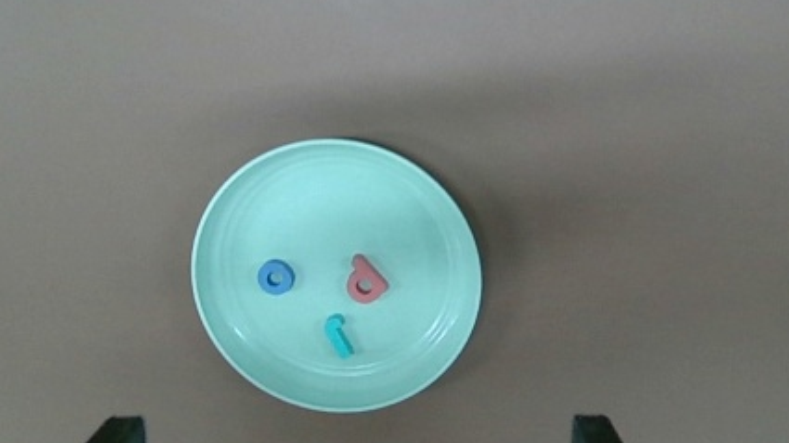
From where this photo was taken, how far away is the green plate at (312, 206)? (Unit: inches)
It's 19.5 inches away.
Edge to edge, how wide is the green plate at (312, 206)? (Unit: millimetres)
I'd put it at 195 millimetres.
